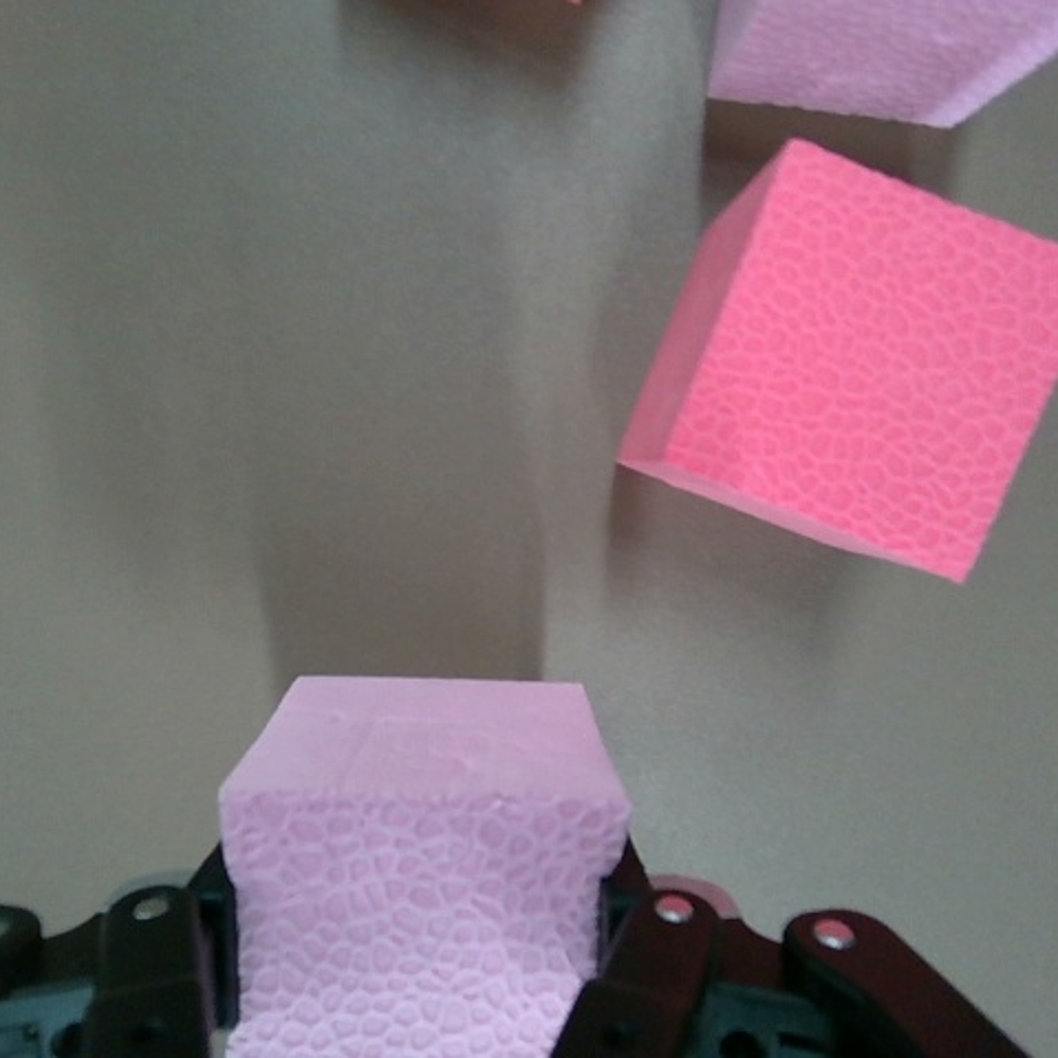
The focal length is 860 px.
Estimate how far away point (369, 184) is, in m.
0.205
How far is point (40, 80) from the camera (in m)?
0.203
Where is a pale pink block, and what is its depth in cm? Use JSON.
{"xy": [424, 832], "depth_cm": 12.1}
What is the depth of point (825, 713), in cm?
21.7
